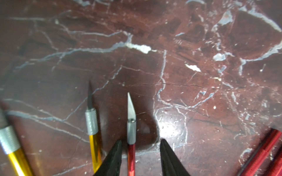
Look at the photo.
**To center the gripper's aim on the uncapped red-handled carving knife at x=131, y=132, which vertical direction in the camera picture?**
up

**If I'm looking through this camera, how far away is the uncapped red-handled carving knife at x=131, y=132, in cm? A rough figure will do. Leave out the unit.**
9

